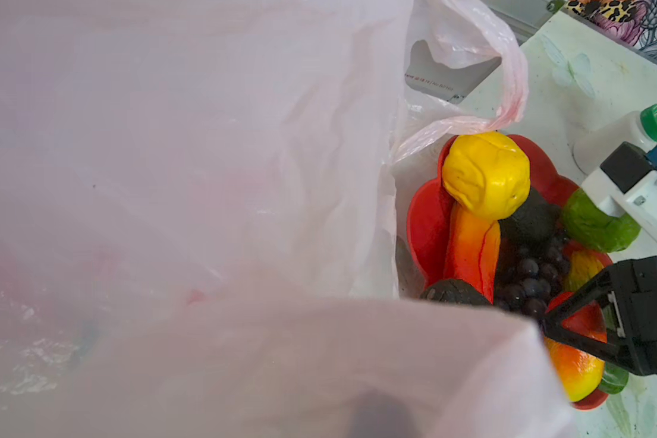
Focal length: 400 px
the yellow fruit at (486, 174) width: 80 mm
